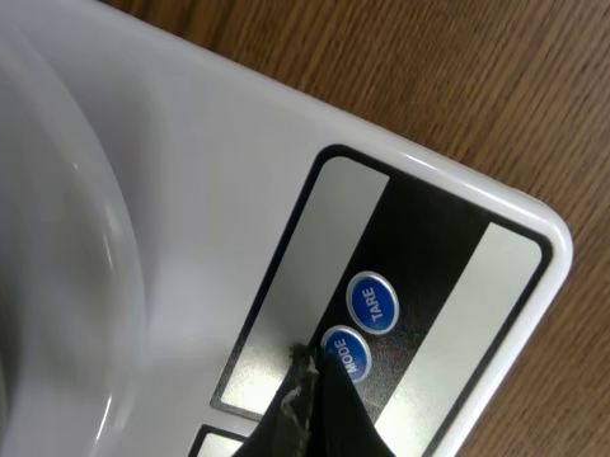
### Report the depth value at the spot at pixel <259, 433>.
6.1 cm

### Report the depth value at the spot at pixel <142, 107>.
8.5 cm

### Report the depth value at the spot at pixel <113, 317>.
8.2 cm

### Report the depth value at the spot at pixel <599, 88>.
9.2 cm

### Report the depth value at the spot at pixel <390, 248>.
8.7 cm

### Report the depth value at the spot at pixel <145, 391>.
9.9 cm

